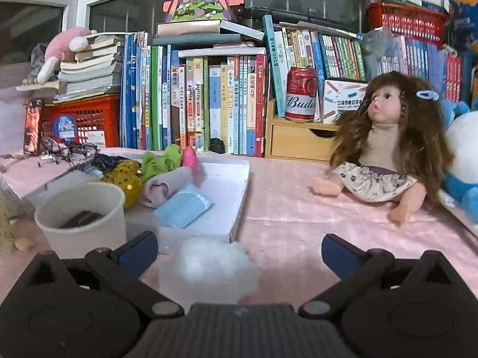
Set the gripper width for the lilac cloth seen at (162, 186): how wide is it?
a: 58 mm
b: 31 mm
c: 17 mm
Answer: b
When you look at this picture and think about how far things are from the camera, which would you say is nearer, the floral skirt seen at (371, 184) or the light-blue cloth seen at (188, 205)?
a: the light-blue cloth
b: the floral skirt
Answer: a
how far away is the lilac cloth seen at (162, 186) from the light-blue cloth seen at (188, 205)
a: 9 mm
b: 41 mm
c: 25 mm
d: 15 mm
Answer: b
